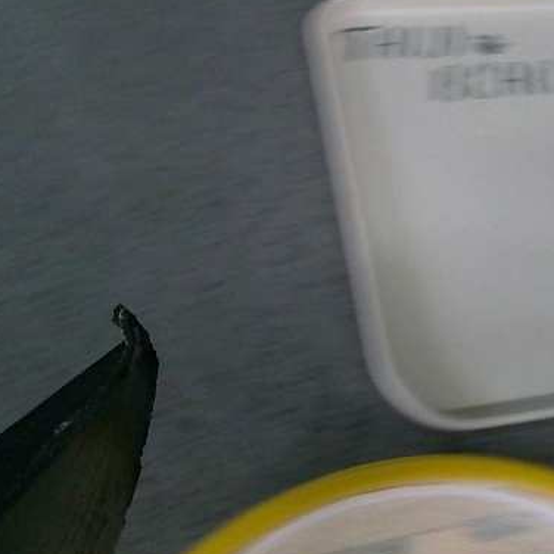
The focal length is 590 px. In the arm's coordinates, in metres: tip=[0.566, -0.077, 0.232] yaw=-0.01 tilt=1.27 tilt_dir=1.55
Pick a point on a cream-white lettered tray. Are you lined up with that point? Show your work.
Cream-white lettered tray: at (494, 246)
Spot straight below the gripper: (364, 494)
Error right in the image ≈ 0.067 m
Error up in the image ≈ 0.129 m
Image right, in the arm's axes = (cos(yaw), sin(yaw)) = (cos(-0.01), sin(-0.01)) = (1.000, -0.010)
Image up, in the arm's axes = (-sin(yaw), cos(yaw)) = (0.010, 1.000)
Move = error right × image right + error up × image up = 0.067 × (1.000, -0.010) + 0.129 × (0.010, 1.000) = (0.068, 0.128) m
Goal = tip + move = (0.566, -0.077) + (0.068, 0.128) = (0.634, 0.051) m
Distance to move = √(0.068² + 0.128²) = 0.145 m
Lined up (within 0.02 m)? 0.145 ≥ 0.02, so no
